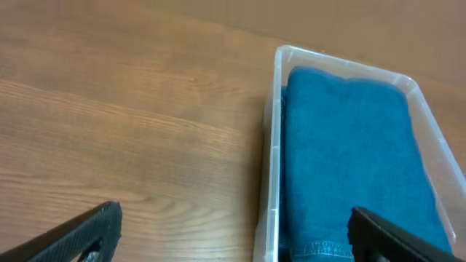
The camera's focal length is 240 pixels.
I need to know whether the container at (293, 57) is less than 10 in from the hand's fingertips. no
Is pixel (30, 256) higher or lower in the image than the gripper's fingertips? lower
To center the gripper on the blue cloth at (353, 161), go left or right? right
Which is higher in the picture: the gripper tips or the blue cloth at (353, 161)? the blue cloth at (353, 161)
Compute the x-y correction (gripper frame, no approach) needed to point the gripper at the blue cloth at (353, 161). 6.1 in to the right / 3.8 in down
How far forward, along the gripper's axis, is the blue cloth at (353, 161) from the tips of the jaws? 7.4 in
